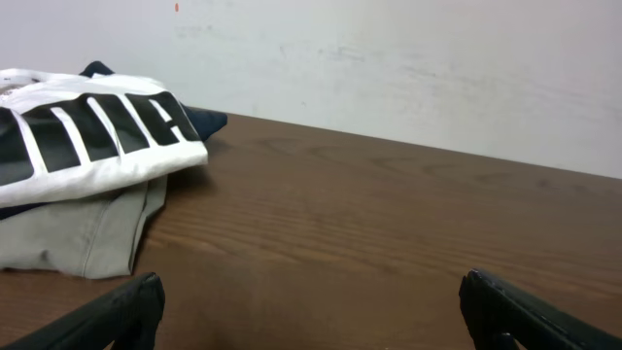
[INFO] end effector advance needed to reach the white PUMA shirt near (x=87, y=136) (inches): 7
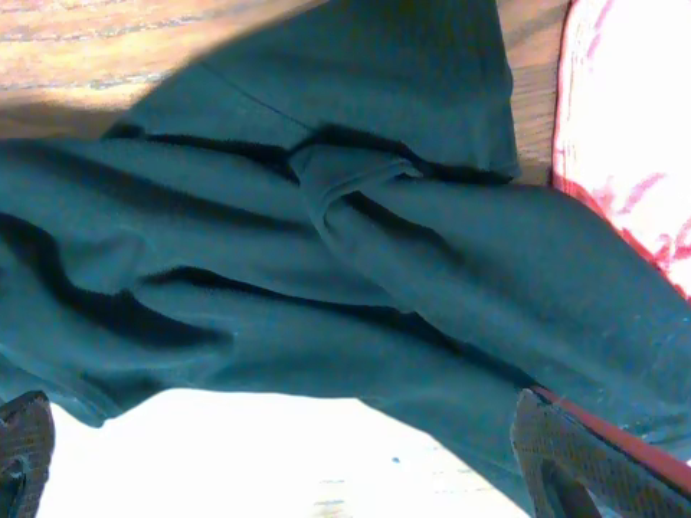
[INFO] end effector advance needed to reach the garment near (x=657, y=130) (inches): 8
